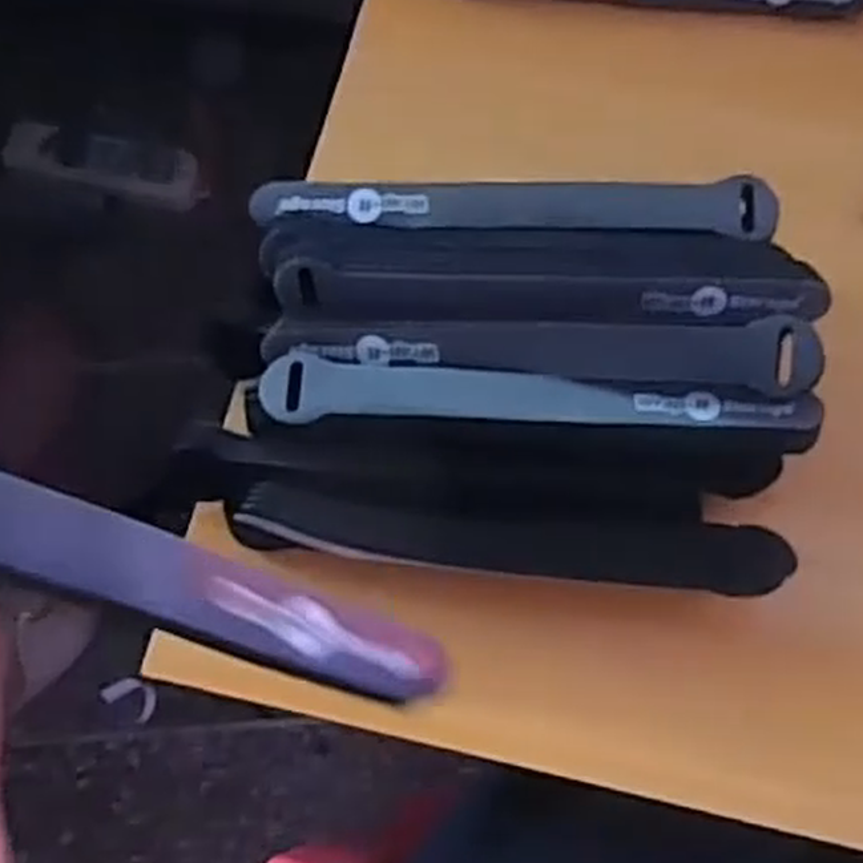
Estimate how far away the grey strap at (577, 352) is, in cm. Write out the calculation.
Opposite edges: (261, 356), (826, 356)
Physical size: about 20.3 cm
Size in pixels = 826 - 261 = 565 px
Focal length: about 1070 px
Distance from the camera = focal length * physical size / size in pixels = 1070 * 20.3 / 565 = 38.4 cm
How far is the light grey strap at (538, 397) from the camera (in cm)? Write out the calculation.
Opposite edges: (257, 394), (816, 401)
Physical size: about 20.2 cm
Size in pixels = sqrt((816 - 257)^2 + (401 - 394)^2) = 559 px
Distance from the camera = focal length * physical size / size in pixels = 1070 * 20.2 / 559 = 38.7 cm
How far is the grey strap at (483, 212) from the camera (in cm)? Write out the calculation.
Opposite edges: (249, 206), (779, 206)
Physical size: about 20.0 cm
Size in pixels = 779 - 249 = 530 px
Distance from the camera = focal length * physical size / size in pixels = 1070 * 20.0 / 530 = 40.4 cm
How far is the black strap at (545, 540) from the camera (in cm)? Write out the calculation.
Opposite edges: (226, 515), (797, 568)
Physical size: about 21.1 cm
Size in pixels = sqrt((797 - 226)^2 + (568 - 515)^2) = 573 px
Distance from the camera = focal length * physical size / size in pixels = 1070 * 21.1 / 573 = 39.4 cm
